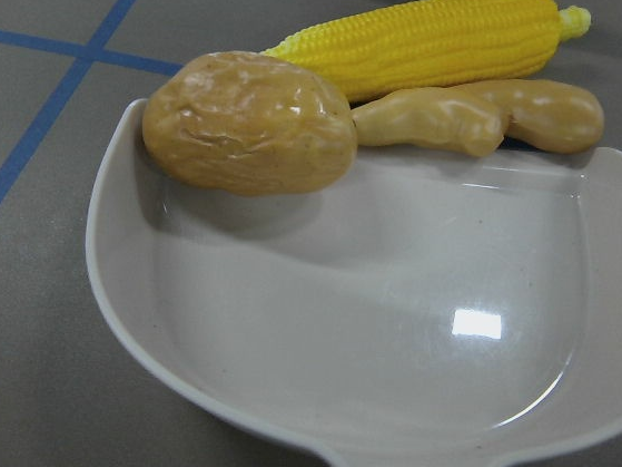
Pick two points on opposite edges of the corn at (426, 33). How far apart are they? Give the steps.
Real size ≈ 4.6 cm
Opposite edges: (421, 0), (434, 85)
Size in pixels = √((434 − 421)² + (85 − 0)²) = 86 px
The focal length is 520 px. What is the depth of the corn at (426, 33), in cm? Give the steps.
Depth = focal length × real size ÷ size in pixels = 520 × 4.6 ÷ 86 = 27.8 cm
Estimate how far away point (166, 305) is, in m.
0.214
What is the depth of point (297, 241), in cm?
23.6
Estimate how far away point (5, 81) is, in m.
0.276
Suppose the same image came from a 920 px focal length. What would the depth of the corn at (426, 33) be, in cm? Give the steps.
Depth = focal length × real size ÷ size in pixels = 920 × 4.6 ÷ 86 = 49.2 cm
